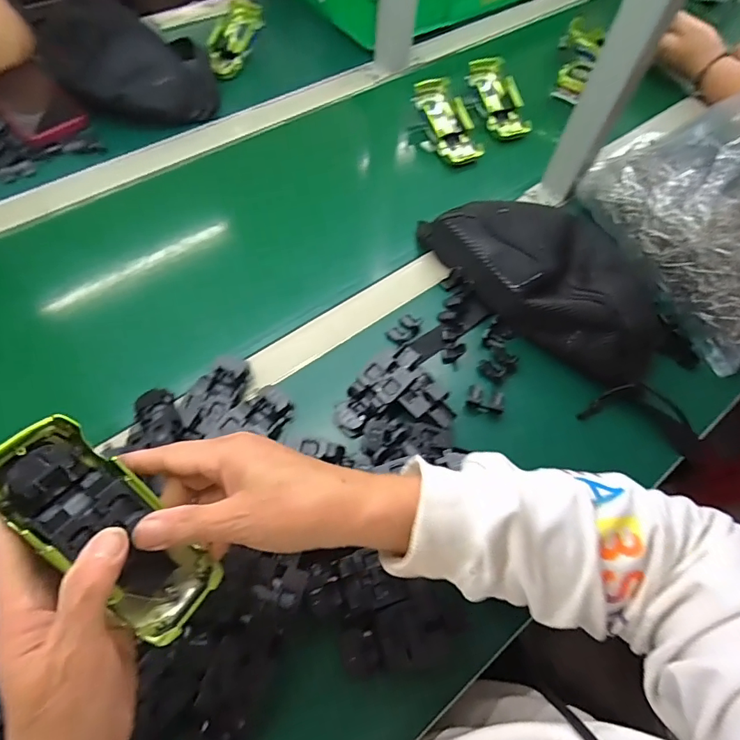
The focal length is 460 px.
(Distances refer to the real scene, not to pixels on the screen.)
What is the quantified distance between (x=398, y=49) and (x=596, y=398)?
0.61 m

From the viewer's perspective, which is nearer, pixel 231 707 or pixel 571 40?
pixel 231 707

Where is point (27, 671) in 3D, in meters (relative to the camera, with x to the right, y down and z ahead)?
(-0.153, 0.135, 0.205)

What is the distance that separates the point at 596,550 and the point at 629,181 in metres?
0.45

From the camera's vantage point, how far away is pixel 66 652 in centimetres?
20.7

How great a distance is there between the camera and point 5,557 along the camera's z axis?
22.6cm

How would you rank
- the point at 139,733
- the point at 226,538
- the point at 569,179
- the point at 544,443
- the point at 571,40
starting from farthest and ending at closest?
the point at 571,40, the point at 569,179, the point at 544,443, the point at 139,733, the point at 226,538

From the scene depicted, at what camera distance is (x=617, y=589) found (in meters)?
0.26

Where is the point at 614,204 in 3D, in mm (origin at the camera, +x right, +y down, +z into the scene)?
(286, -193, 537)

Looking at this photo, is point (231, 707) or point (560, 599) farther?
point (231, 707)

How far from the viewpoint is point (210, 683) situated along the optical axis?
0.32 meters

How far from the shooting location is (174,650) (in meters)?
0.32

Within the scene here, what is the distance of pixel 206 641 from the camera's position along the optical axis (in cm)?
32.7

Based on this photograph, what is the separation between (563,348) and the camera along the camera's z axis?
0.47 metres

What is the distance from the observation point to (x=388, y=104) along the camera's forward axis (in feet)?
2.59

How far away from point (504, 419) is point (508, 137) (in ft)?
1.45

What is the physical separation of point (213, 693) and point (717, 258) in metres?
0.60

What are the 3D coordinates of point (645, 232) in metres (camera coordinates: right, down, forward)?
(0.311, -0.155, 0.517)

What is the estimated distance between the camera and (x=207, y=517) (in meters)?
0.25

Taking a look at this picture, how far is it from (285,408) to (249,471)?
0.17 m

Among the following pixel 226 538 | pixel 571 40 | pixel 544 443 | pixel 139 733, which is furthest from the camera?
pixel 571 40

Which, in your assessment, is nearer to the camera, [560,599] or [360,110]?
[560,599]

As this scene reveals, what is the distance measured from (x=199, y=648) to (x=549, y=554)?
0.815 ft
